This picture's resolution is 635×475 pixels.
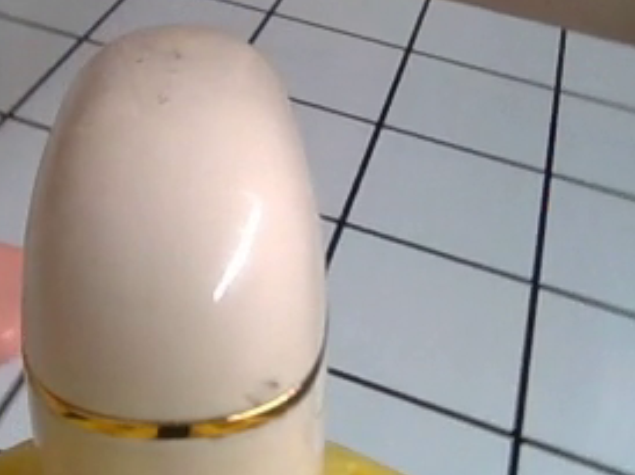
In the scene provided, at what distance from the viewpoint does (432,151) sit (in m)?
0.56

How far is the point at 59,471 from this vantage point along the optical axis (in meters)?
0.06

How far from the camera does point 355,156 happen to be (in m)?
0.54

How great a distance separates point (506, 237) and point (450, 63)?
0.17 metres

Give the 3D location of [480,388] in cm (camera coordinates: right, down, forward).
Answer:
(7.0, 6.6, 42.9)

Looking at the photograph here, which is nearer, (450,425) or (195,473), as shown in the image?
(195,473)

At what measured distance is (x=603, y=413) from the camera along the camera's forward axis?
0.43 m

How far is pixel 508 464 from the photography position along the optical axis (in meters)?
0.40

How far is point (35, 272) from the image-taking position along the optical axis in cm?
6.0

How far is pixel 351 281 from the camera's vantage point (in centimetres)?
46.3

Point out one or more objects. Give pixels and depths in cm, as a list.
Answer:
- closed cream charging case (170, 325): 5.6 cm

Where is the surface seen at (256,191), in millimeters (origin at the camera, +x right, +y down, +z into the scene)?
(-4, -3, 59)

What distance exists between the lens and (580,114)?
619mm

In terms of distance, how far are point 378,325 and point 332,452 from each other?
36.2 centimetres

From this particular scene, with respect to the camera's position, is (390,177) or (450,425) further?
(390,177)

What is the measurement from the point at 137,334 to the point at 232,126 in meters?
0.01

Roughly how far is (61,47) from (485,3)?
36.9cm

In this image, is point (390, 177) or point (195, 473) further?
point (390, 177)
